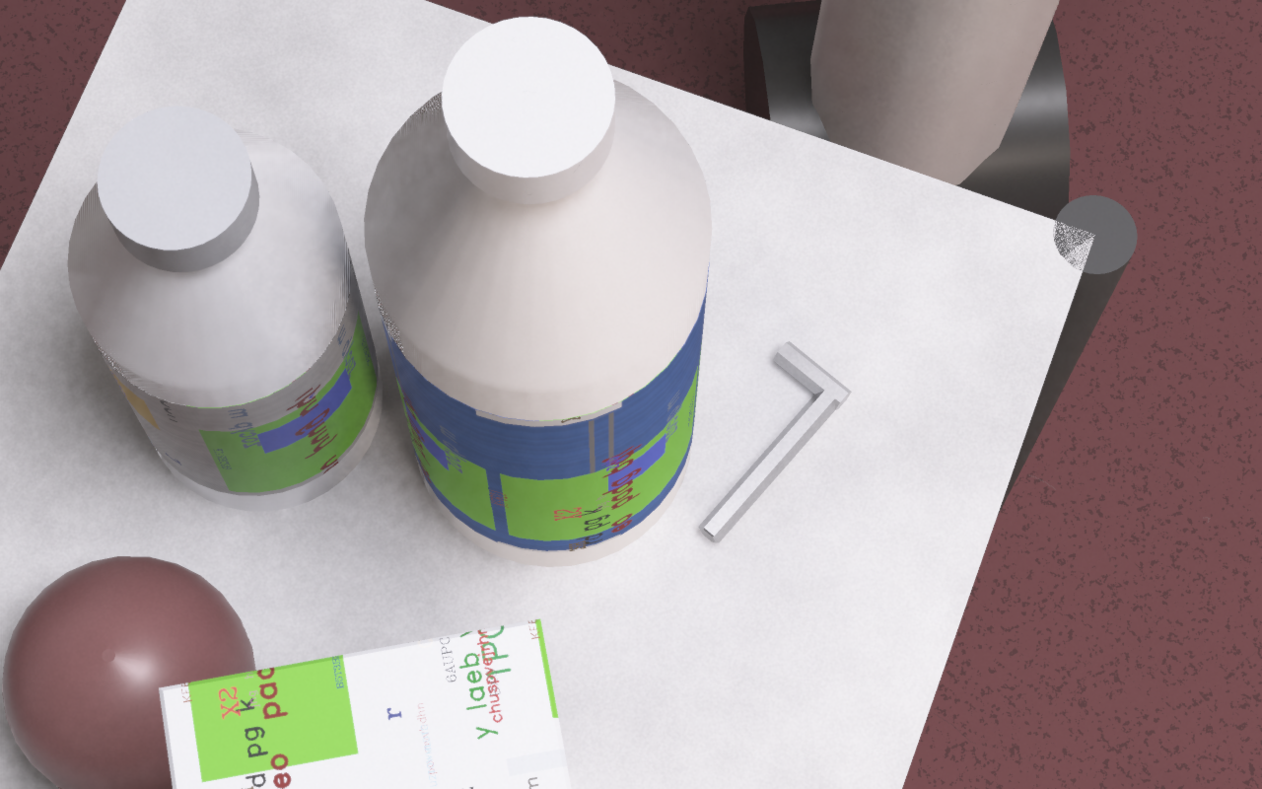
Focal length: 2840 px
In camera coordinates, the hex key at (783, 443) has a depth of 27.0 inches.
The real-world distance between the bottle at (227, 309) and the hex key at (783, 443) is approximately 6.5 inches.
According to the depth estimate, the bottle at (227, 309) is 22.6 inches from the camera.
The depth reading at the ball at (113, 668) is 24.3 inches.
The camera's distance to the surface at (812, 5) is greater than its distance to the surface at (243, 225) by 20.9 inches.
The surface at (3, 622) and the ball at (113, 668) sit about 2.8 inches from each other.
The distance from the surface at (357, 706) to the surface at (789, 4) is 25.0 inches.
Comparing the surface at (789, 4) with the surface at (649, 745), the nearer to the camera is the surface at (649, 745).
